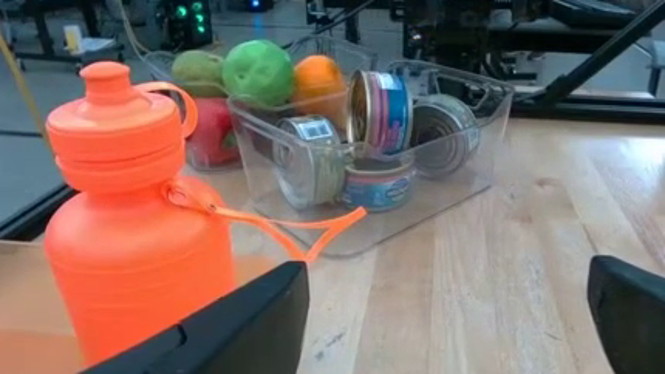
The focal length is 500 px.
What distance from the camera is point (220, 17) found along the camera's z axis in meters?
5.312

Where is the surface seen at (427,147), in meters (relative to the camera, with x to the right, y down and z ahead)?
(0.088, -0.036, 0.450)

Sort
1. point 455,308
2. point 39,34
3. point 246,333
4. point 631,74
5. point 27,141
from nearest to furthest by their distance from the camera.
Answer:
point 246,333 < point 455,308 < point 631,74 < point 27,141 < point 39,34

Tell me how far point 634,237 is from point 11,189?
261.8 centimetres

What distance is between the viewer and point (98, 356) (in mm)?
227

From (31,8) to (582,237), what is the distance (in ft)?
15.556

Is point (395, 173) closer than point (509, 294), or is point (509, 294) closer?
point (509, 294)

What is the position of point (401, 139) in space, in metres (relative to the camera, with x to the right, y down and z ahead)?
(0.064, -0.043, 0.457)

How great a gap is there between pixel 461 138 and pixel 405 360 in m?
0.233

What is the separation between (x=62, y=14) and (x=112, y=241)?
520.3 centimetres

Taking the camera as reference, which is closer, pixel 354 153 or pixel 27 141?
pixel 354 153

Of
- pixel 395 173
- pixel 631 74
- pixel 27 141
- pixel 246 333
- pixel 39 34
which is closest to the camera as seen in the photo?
pixel 246 333

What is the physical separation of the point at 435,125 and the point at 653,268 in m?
0.239

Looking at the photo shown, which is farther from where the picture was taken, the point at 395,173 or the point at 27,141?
the point at 27,141

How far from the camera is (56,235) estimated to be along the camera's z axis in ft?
0.697

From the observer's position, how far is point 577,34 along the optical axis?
1.020 metres

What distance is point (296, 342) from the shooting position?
0.100 metres

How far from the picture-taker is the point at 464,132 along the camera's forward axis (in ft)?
1.526

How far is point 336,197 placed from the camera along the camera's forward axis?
1.559 ft

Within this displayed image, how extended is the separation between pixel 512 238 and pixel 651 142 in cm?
34.1

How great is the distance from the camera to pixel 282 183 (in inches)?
19.05

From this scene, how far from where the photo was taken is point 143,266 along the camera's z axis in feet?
0.674

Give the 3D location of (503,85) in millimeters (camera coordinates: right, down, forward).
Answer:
(179, -106, 506)
